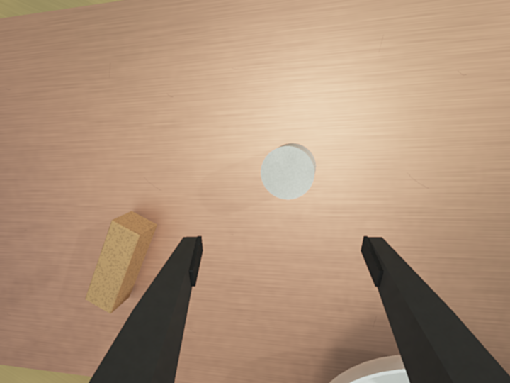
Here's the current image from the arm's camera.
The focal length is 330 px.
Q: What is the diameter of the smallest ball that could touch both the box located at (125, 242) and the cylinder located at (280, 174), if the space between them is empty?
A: 0.083 m.
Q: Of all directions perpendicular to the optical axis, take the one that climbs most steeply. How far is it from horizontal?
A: 17°.
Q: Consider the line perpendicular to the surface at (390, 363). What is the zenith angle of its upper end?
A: 80°.
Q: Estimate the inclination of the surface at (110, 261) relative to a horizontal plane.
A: 0°.
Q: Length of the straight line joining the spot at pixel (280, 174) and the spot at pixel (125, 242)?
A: 0.104 m.
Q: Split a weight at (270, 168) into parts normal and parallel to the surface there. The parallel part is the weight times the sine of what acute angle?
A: 0°.
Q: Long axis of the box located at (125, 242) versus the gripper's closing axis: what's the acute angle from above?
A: 65°.
